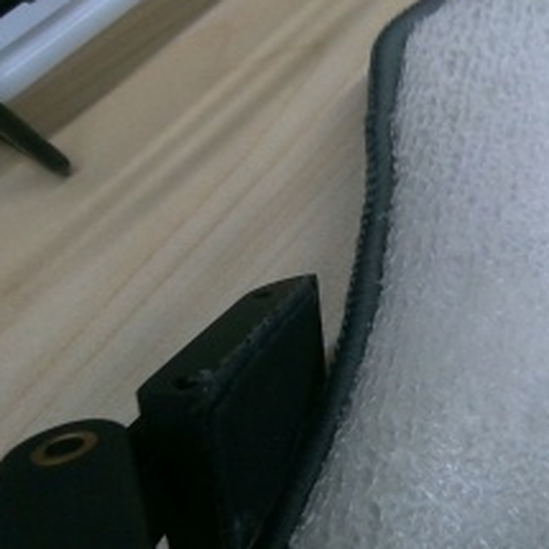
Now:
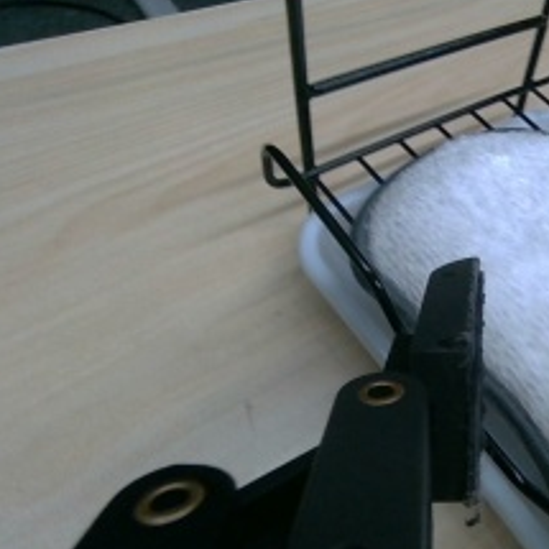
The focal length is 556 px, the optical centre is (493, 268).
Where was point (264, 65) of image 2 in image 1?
out of view
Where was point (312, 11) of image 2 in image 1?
out of view
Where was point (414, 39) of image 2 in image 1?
out of view
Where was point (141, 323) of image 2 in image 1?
out of view
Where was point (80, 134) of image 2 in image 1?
out of view
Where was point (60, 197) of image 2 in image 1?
out of view
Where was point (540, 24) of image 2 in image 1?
out of view
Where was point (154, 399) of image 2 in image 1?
out of view
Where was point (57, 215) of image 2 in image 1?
out of view
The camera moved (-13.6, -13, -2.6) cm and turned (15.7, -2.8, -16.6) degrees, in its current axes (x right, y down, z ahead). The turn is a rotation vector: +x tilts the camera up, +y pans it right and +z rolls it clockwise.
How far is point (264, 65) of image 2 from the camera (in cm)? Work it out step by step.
In image 1: out of view, so can't triangulate
Estimated depth: about 26.3 cm
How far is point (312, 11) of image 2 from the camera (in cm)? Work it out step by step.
In image 1: out of view, so can't triangulate
Estimated depth: about 29.6 cm
